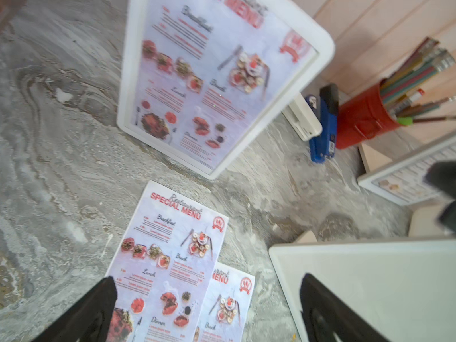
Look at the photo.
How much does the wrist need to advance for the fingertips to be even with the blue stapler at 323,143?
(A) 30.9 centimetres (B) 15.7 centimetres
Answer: A
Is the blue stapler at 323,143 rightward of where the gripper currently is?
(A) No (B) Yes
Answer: B
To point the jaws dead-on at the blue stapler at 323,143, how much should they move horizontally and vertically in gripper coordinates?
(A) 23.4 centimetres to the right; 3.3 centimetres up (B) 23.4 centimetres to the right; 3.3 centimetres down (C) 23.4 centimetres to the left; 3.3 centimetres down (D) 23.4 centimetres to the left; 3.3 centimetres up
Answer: B
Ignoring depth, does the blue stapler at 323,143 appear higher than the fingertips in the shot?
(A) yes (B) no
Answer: A
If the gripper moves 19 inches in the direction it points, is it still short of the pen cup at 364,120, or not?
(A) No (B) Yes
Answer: A
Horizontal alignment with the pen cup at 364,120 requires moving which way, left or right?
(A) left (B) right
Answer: B
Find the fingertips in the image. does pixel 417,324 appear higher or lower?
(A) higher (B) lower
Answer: B
